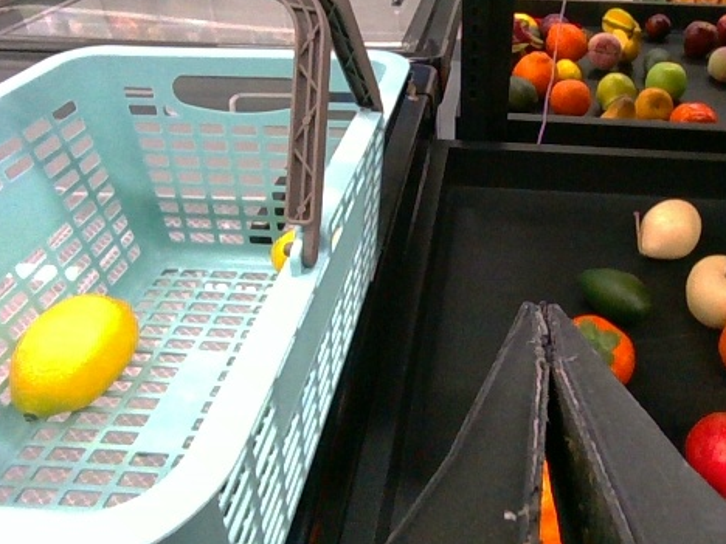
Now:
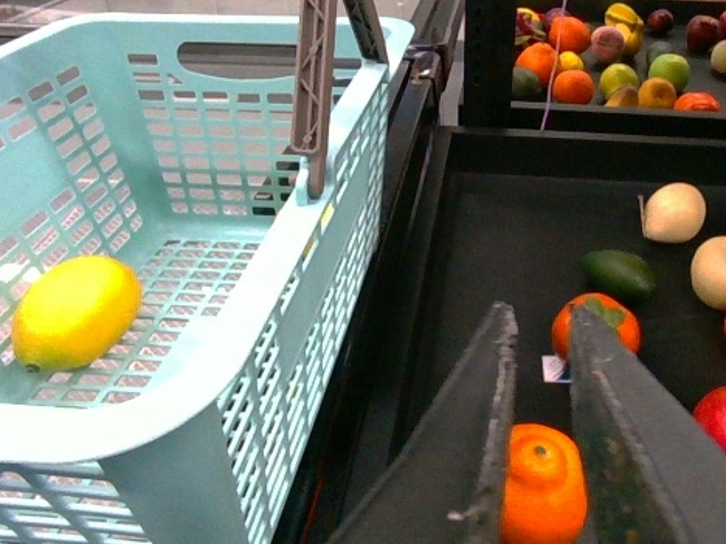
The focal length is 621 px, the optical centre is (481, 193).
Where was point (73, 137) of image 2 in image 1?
[70, 172]
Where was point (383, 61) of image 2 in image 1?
[378, 108]
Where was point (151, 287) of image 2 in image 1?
[148, 320]
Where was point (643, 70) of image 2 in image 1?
[640, 78]
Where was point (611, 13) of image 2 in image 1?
[609, 18]
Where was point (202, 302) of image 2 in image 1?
[200, 336]
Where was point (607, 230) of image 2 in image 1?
[603, 245]
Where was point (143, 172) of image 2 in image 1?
[140, 203]
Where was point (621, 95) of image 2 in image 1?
[618, 106]
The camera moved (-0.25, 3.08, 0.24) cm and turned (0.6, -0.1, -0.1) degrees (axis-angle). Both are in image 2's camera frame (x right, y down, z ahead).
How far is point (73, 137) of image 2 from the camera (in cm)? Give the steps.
In image 1: (70, 172)
Lens distortion: small
With the camera's turn undone = (70, 172) rotated by (-0.6, 0.1, 0.1) degrees = (72, 178)
Disparity in y = 178 − 137 = 41 px
Pixels from centre = 178 − 193 = -15 px
Depth = (focal length × move down − pixels from centre × move ahead) ÷ disparity = (621 × 3.08 − (-15) × 0.24) ÷ 41 = (1912.68 − (-3.6)) ÷ 41 = 1916.28 ÷ 41 = 46.7 cm
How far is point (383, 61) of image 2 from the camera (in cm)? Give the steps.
In image 1: (378, 108)
Lens distortion: small
With the camera's turn undone = (378, 108) rotated by (-0.6, 0.1, 0.1) degrees = (379, 114)
Disparity in y = 114 − 61 = 53 px
Pixels from centre = 114 − 193 = -79 px
Depth = (focal length × move down − pixels from centre × move ahead) ÷ disparity = (621 × 3.08 − (-79) × 0.24) ÷ 53 = (1912.68 − (-18.96)) ÷ 53 = 1931.64 ÷ 53 = 36.4 cm
